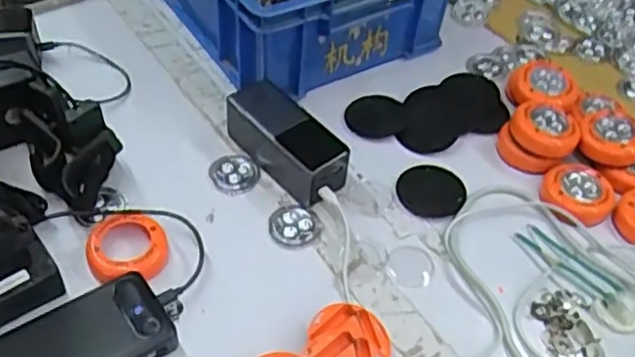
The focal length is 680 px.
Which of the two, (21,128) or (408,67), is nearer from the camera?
(21,128)

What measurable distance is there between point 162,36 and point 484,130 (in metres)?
0.40

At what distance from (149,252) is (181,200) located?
0.08 meters

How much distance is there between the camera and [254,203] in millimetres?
641

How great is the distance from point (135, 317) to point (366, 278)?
19.6cm

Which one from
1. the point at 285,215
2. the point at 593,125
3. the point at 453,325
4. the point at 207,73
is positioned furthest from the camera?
the point at 207,73

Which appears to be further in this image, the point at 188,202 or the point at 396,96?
the point at 396,96

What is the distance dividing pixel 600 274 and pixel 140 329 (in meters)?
0.40

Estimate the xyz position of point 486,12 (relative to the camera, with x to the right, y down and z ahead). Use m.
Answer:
(0.225, -0.221, 0.903)

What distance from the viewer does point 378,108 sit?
0.74 metres

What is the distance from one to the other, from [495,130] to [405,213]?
16.2cm

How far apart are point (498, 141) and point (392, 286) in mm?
224

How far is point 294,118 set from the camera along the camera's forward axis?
0.65 metres

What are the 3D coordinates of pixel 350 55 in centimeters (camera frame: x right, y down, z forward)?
(3.7, -13.9, 76.3)

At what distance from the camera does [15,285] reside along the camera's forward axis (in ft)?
1.71

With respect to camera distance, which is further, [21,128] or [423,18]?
[423,18]

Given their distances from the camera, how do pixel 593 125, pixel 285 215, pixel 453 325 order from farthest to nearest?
pixel 593 125 → pixel 285 215 → pixel 453 325

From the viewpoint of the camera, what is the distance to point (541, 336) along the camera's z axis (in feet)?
1.84

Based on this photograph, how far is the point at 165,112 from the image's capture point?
2.397 ft

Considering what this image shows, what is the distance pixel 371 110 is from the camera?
737mm

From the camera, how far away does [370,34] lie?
2.504ft

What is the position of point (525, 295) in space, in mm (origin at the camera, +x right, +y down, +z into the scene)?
(181, 101, 587)

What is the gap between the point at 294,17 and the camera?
2.183 ft
